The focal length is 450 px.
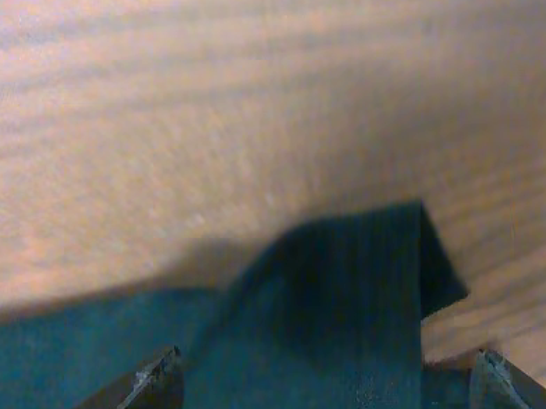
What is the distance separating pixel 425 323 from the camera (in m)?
0.137

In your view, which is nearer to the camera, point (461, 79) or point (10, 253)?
point (461, 79)

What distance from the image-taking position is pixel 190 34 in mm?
182

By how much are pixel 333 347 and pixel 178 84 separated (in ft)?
0.369

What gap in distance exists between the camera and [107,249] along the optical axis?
0.568 feet

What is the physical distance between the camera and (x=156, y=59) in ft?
0.602

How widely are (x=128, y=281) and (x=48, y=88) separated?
0.289ft

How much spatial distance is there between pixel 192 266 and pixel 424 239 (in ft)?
0.263

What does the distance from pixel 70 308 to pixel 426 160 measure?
0.451 feet

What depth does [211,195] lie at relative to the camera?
166mm

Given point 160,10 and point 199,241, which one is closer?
point 199,241

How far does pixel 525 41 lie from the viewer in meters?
0.145

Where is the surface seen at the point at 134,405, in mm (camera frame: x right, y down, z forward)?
(-22, 32, 73)

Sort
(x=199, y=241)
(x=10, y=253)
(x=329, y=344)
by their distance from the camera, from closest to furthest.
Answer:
1. (x=329, y=344)
2. (x=199, y=241)
3. (x=10, y=253)

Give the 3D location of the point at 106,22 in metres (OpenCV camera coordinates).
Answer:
(-0.066, -0.073, 0.193)

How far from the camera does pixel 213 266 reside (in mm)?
160

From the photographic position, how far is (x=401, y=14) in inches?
6.28

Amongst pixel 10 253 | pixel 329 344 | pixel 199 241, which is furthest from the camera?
pixel 10 253

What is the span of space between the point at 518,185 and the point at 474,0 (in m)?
0.068

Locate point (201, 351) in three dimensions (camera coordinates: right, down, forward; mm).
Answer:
(-24, 50, 155)

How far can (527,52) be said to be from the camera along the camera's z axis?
5.69 inches

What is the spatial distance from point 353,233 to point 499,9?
93 mm

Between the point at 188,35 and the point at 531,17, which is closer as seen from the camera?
the point at 531,17
